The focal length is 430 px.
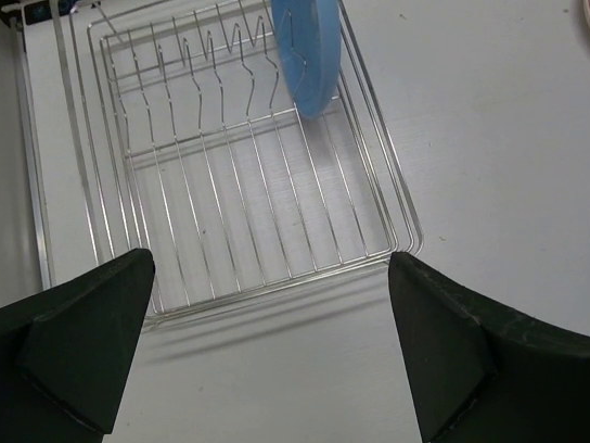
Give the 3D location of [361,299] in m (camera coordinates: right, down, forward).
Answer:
(0.077, 0.089, 0.497)

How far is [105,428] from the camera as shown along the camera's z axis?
0.371 ft

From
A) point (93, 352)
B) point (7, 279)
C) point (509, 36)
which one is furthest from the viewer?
point (509, 36)

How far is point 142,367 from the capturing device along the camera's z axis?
49.5cm

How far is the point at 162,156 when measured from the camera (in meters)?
0.535

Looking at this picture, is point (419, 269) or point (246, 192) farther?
point (246, 192)

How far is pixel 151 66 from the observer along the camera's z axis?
0.556 meters

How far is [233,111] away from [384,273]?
27.4 centimetres

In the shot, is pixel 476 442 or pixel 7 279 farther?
pixel 7 279

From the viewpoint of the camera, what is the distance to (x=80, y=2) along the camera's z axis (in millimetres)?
577

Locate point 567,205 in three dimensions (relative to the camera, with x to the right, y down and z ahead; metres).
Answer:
(0.319, -0.019, 0.502)

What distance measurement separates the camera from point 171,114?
0.543m

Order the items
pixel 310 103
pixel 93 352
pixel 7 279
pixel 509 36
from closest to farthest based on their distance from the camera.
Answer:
pixel 93 352 → pixel 310 103 → pixel 7 279 → pixel 509 36

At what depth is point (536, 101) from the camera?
525mm

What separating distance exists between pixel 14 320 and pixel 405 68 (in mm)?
542

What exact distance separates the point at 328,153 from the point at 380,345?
234 millimetres

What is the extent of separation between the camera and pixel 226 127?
53.7 cm

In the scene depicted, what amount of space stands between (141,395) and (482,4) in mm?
644

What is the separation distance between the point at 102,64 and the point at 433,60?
17.20 inches

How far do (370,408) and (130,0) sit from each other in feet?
1.998

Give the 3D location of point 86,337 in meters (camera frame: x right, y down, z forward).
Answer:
(-0.051, 0.028, 0.102)

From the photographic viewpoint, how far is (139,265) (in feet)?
0.452

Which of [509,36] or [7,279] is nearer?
[7,279]
